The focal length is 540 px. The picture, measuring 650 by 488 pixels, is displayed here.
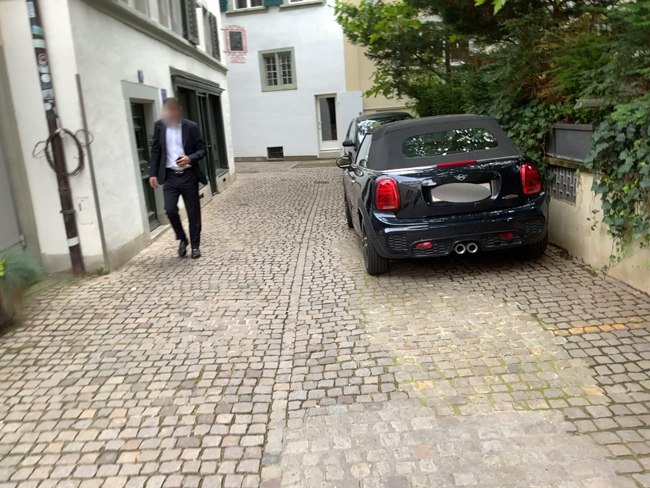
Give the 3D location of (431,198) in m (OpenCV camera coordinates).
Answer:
(0.97, -0.40, 4.64)

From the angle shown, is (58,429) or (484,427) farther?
(58,429)

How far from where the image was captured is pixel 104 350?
3.81 metres

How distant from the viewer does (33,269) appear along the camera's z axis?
4.52 m

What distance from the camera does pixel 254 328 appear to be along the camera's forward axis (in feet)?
13.3

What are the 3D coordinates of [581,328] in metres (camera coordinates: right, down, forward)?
(1.66, 0.53, 3.42)

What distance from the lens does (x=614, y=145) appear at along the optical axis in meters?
4.01

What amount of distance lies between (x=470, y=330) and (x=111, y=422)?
88.7 inches

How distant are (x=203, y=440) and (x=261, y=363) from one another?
84 cm

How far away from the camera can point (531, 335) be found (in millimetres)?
3406

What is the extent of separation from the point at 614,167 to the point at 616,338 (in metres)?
1.43

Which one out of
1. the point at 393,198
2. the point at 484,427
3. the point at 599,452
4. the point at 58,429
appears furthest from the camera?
the point at 393,198

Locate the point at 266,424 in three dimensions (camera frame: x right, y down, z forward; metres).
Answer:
(-0.27, 0.91, 2.74)

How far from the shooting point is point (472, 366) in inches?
122

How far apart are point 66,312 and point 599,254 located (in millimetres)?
4569

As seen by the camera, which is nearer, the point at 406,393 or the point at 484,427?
the point at 484,427

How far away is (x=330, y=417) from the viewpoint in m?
2.75

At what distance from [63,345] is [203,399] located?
1512 millimetres

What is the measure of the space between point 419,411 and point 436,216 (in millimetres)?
2263

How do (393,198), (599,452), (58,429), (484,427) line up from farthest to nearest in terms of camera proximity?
(393,198) > (58,429) > (484,427) > (599,452)

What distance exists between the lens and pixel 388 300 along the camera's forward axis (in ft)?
14.2

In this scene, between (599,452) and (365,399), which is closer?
(599,452)

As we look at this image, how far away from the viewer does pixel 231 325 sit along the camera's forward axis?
4.12 metres
